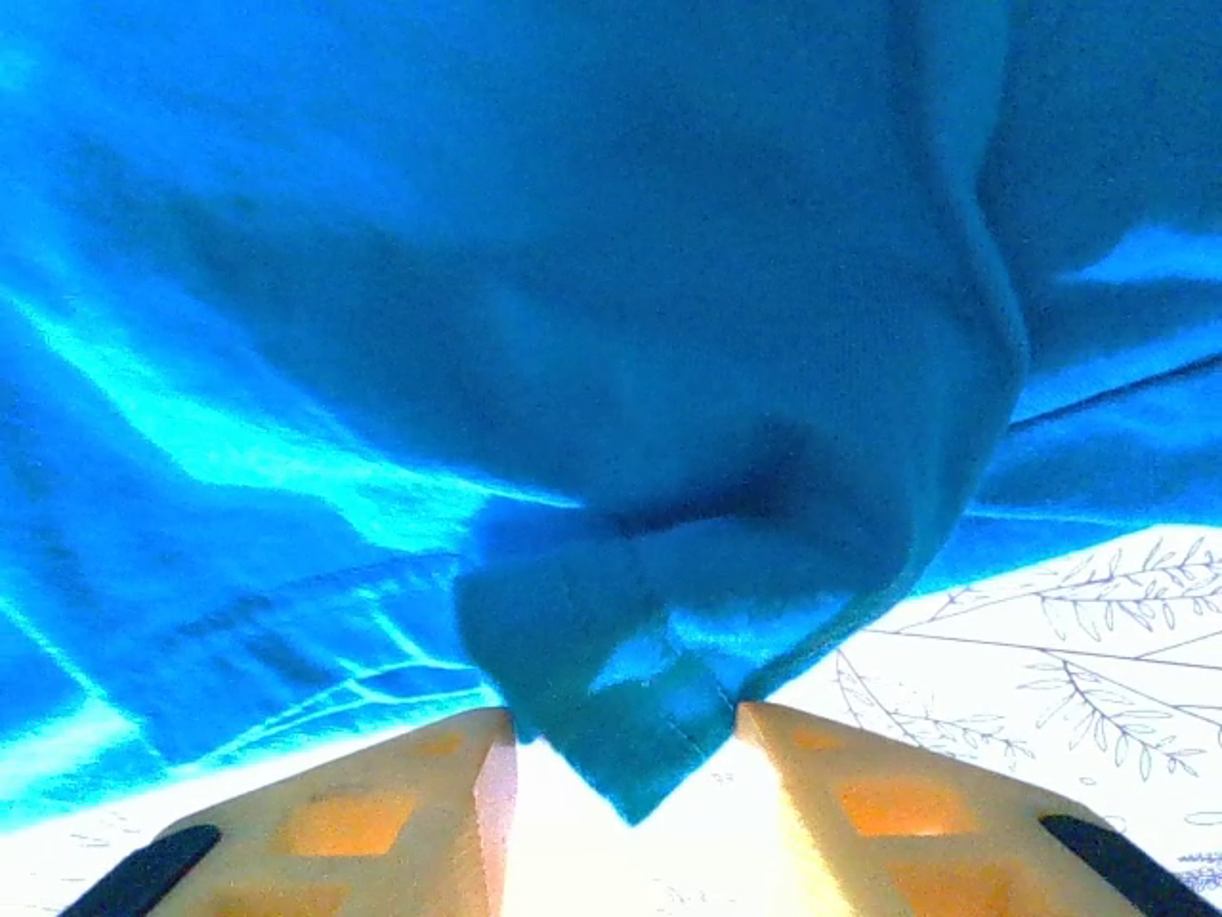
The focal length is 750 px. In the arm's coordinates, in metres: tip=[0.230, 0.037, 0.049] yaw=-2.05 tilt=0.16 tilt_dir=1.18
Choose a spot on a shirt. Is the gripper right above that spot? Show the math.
Shirt: at (611, 709)
Going straight down, the gripper lands at: (641, 660)
Error right in the picture ~ -0.004 m
Error up in the picture ~ -0.008 m
Picture right, in the arm's axes = (cos(yaw), sin(yaw)) = (cos(-2.05), sin(-2.05)) = (-0.461, -0.887)
Picture up, in the arm's axes = (-sin(yaw), cos(yaw)) = (0.887, -0.461)
Move = error right * picture right + error up * picture up = -0.004 * (-0.461, -0.887) + (-0.008) * (0.887, -0.461) = (-0.005, 0.007) m
Goal = tip + move = (0.230, 0.037) + (-0.005, 0.007) = (0.225, 0.044) m
Length of the move = sqrt((-0.005)**2 + 0.007**2) = 0.009 m
Lined up (within 0.02 m)? 0.009 < 0.02, so yes
